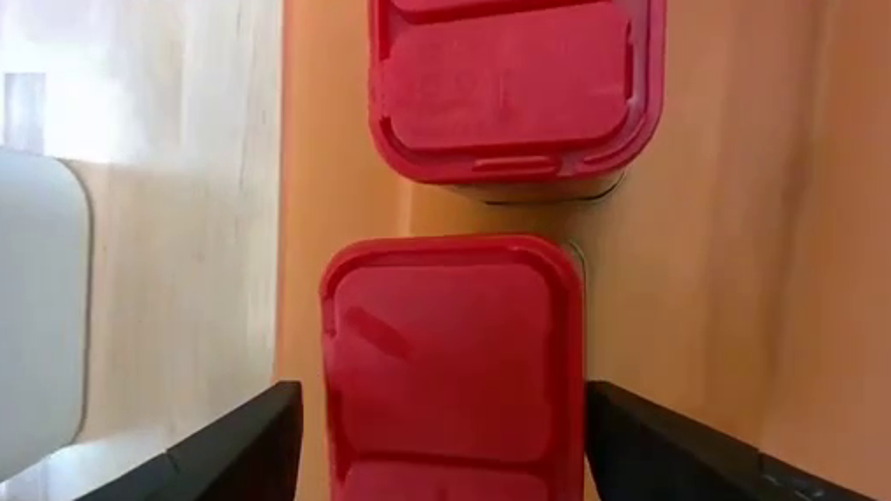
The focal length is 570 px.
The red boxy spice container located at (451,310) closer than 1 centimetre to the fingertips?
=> no
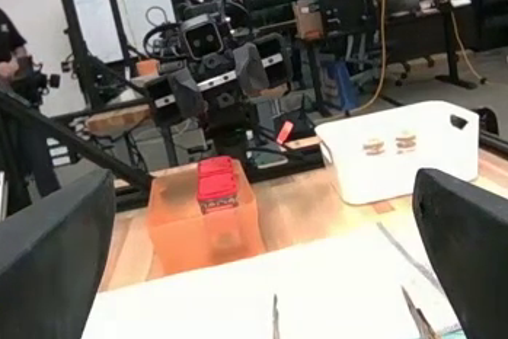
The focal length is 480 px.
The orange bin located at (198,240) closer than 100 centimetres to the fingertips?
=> yes
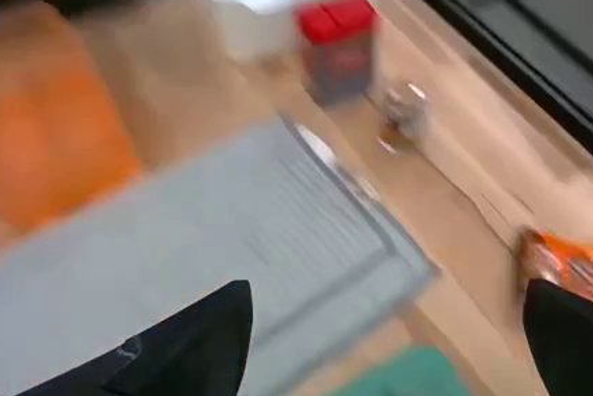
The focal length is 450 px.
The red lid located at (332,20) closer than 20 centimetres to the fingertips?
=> no
